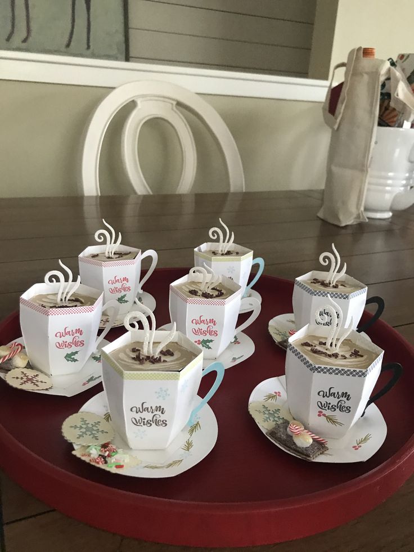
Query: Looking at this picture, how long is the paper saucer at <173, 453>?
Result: 132 millimeters
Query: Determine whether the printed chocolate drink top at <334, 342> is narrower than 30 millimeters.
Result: no
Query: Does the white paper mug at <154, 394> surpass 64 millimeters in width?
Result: yes
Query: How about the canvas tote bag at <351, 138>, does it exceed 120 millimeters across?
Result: no
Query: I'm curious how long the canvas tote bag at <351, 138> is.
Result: 370 millimeters
